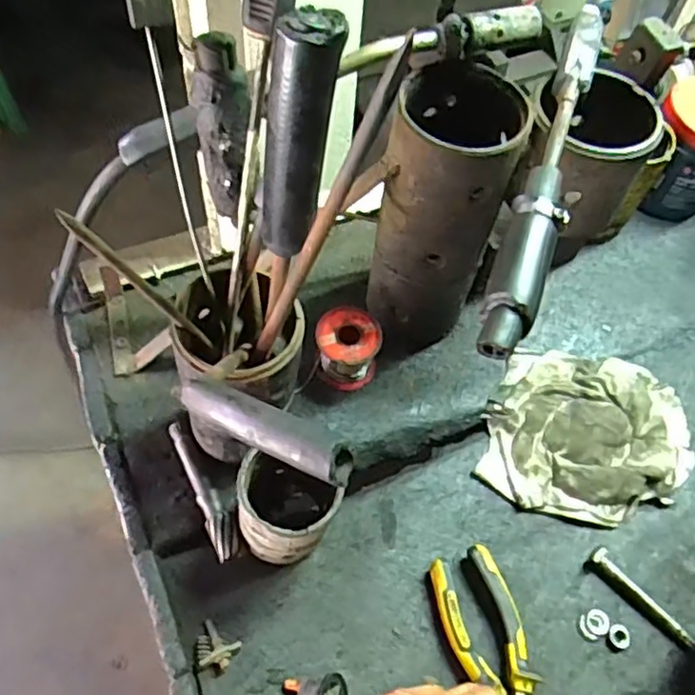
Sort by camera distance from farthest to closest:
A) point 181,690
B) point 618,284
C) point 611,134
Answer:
point 618,284 → point 611,134 → point 181,690

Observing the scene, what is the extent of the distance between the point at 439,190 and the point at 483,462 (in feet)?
0.79

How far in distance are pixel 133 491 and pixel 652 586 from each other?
418 millimetres

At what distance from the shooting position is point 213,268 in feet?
1.30

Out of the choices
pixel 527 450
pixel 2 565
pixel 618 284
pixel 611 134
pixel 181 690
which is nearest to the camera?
pixel 181 690

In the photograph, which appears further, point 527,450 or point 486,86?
point 527,450

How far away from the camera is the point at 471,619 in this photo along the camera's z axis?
49.7 cm

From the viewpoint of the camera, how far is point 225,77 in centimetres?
32.5

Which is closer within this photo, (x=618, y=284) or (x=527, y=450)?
(x=527, y=450)

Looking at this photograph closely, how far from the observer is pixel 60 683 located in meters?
1.19

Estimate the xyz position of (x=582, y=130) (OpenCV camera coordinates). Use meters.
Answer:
(0.182, -0.168, 0.503)

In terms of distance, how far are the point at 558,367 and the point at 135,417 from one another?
37.5 cm

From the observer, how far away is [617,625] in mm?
492

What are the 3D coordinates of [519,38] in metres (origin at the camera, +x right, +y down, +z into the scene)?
(0.117, -0.210, 0.440)

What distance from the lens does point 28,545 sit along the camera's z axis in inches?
54.26

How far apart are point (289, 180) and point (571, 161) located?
20.6 cm

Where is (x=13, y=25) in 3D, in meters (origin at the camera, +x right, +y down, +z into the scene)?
(-0.922, -0.890, 1.789)

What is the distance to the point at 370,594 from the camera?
1.626 ft

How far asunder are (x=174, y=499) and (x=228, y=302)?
0.642 ft

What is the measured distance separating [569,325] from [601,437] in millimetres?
127

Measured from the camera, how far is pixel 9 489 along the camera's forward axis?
143.2 cm

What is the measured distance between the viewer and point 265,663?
46.2 centimetres

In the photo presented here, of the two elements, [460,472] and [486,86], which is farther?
[460,472]
